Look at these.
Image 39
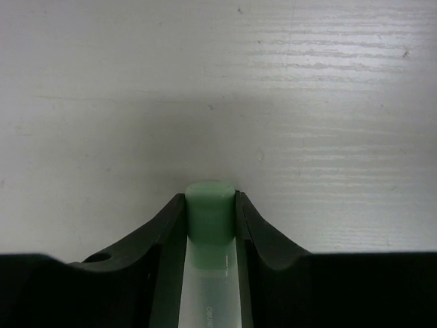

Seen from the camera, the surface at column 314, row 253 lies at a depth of 15.3 cm.
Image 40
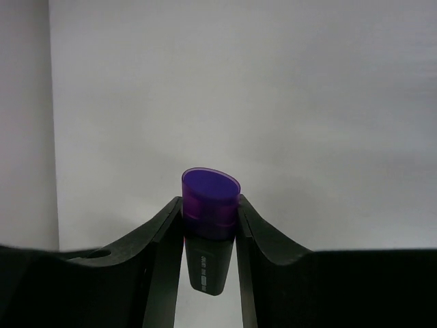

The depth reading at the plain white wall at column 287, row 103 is 25.7 cm.
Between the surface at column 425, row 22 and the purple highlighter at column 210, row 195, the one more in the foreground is the purple highlighter at column 210, row 195.
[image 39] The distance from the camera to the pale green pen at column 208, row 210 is 13.9 cm.
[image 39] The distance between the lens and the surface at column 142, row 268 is 6.6 cm.
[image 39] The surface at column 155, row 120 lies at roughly 14.8 cm from the camera.
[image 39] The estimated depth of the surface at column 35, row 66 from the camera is 14.9 cm.
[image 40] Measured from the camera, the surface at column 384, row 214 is 21.8 cm away.
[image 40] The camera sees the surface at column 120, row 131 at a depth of 42.9 cm.
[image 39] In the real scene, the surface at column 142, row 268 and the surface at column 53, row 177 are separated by 12.0 cm, point to point.
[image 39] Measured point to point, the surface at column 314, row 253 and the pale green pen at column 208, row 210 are 6.1 cm apart.
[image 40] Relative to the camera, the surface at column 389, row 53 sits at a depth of 20.3 cm.
